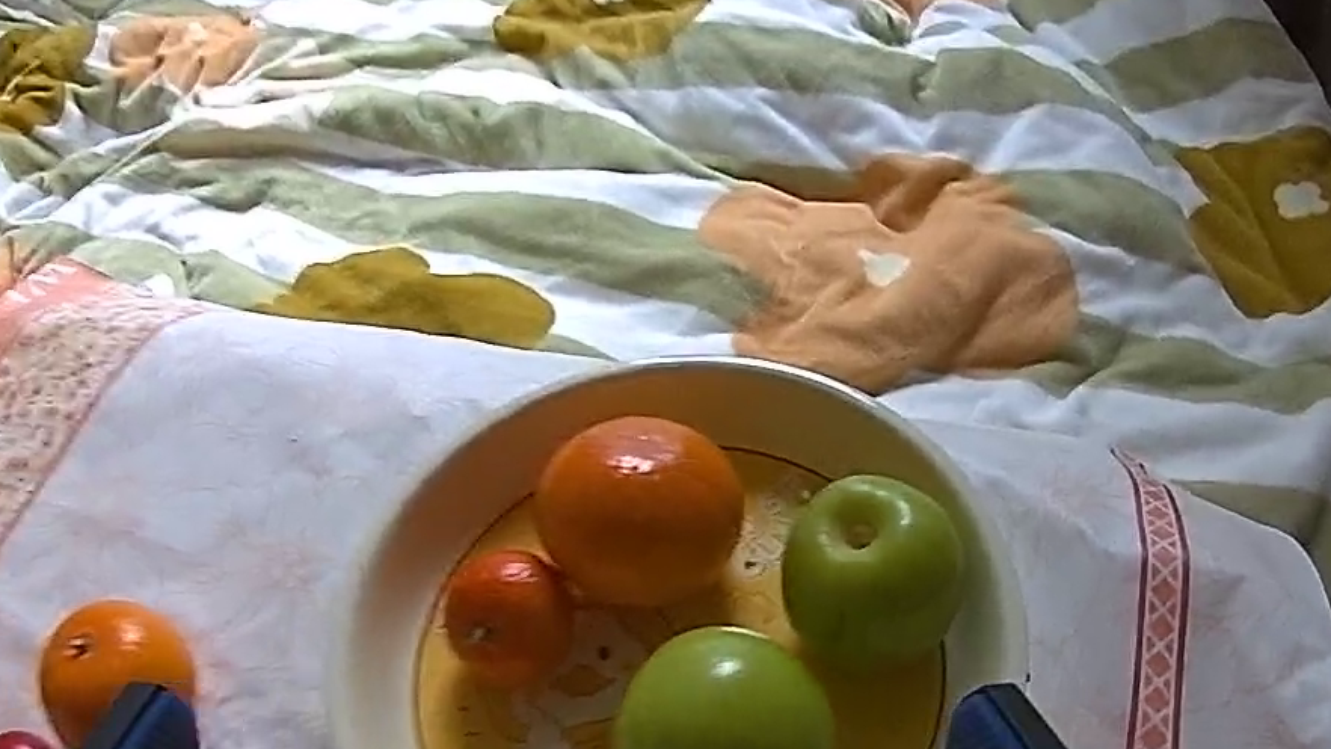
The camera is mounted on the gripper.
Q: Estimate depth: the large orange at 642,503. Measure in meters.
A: 0.254
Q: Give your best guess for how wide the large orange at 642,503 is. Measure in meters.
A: 0.060
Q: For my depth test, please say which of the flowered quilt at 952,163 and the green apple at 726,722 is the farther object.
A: flowered quilt
